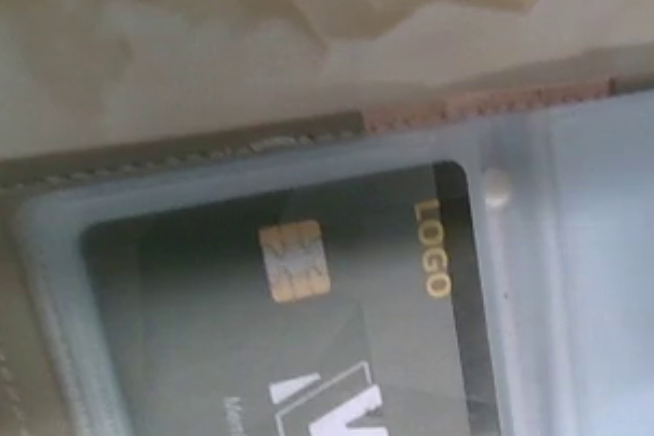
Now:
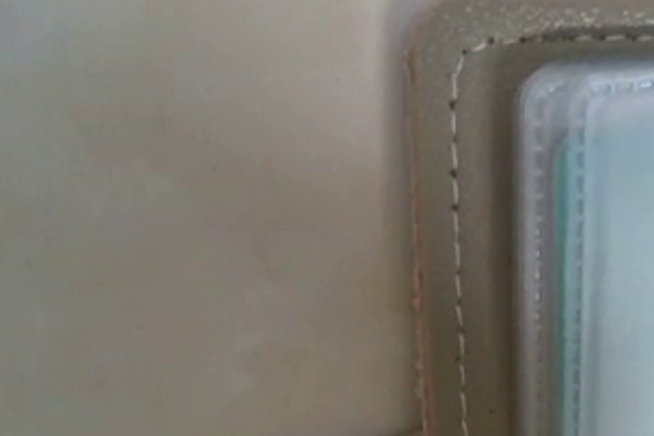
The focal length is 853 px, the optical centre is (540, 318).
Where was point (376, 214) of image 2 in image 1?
out of view
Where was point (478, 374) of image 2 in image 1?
[38, 410]
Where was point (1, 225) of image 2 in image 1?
out of view
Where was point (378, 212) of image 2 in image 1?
out of view
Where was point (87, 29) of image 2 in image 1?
out of view
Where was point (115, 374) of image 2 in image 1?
out of view
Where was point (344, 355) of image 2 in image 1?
out of view
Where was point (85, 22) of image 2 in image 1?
out of view
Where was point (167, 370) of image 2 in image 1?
out of view
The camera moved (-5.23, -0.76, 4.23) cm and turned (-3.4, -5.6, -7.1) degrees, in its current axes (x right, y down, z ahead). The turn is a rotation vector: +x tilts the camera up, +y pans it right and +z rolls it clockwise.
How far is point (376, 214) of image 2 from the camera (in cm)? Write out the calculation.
In image 1: out of view, so can't triangulate
Depth ≈ 7.7 cm
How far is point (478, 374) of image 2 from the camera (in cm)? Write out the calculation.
In image 1: (38, 410)
Lens distortion: small
With the camera's turn undone = (38, 410) rotated by (3.4, 5.6, 7.1) degrees = (141, 301)
Parallax in x = 141 - 478 = -337 px
Pixels from centre = 141 - 540 = -399 px
Depth = (focal length · move right - pixels from centre · move ahead) / parallax = (853 · (-5.23) - (-399) · 4.23) / (-337) = (-4461.19 - (-1687.77)) / (-337) = -2773.42 / (-337) = 8.2 cm
